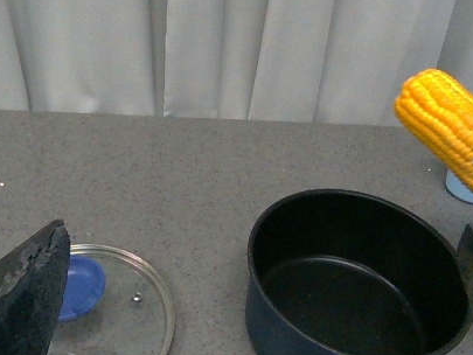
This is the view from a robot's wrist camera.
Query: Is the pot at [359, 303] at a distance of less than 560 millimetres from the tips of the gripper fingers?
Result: yes
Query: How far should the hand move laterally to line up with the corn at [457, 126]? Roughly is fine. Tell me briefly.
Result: It's 135 millimetres to the right.
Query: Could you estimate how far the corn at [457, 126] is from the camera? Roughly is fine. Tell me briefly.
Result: About 280 millimetres from the camera.
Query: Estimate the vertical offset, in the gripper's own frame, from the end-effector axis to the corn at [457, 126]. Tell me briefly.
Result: The gripper should go 60 millimetres down.
